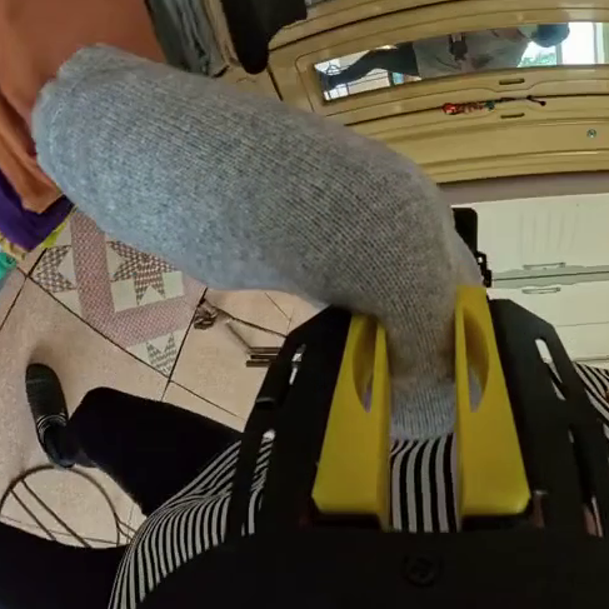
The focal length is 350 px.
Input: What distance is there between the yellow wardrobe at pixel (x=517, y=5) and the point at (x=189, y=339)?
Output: 170.6 centimeters
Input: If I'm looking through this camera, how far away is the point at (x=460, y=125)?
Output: 118.2 centimeters
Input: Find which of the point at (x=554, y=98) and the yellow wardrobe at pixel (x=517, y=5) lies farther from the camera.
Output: The point at (x=554, y=98)
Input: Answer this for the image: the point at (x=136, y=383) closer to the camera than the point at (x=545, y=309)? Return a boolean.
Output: True
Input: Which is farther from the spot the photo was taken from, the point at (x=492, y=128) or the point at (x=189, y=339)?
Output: The point at (x=189, y=339)
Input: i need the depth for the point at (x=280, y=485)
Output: 6.9 centimeters
